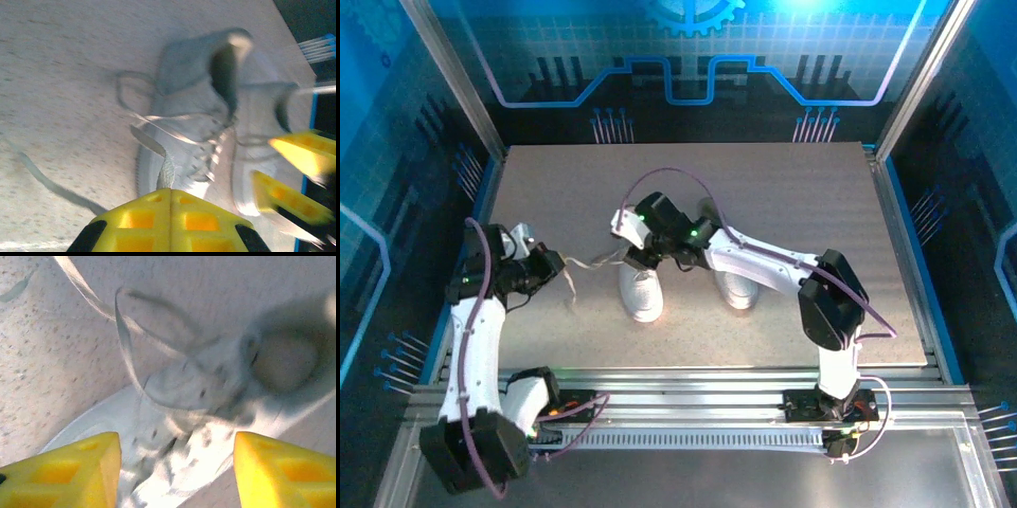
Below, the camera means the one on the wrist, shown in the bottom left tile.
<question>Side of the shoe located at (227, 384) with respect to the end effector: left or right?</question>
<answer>To reach the shoe located at (227, 384), the hand has to go right.</answer>
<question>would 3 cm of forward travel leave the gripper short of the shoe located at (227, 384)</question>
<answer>Yes</answer>
